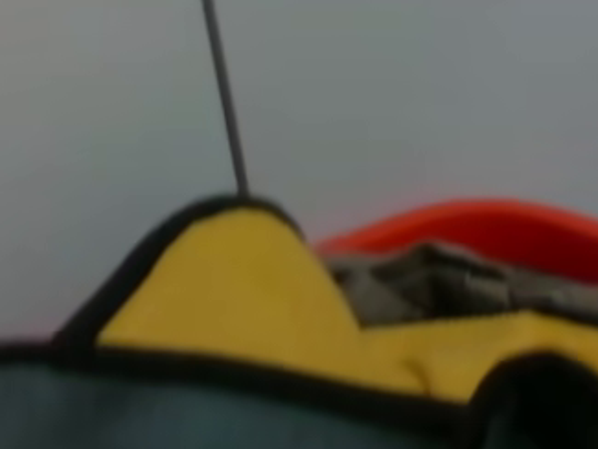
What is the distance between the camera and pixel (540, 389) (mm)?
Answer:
252
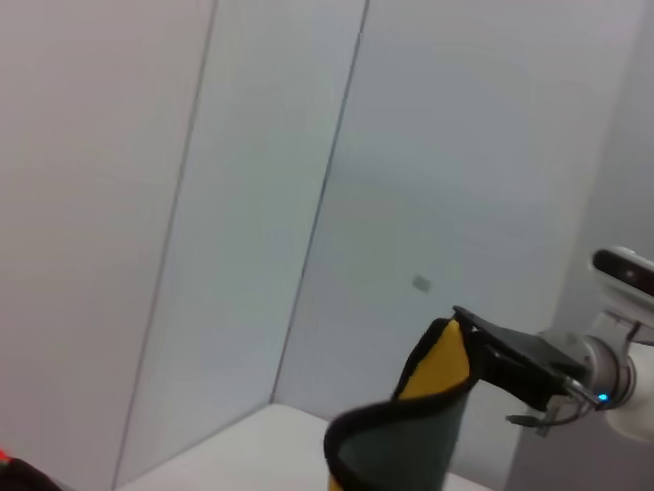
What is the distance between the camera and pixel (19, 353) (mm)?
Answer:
524
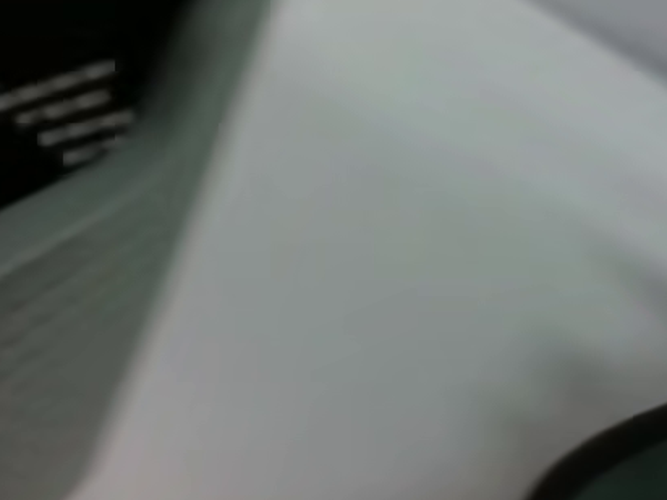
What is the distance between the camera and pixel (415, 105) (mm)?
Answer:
622
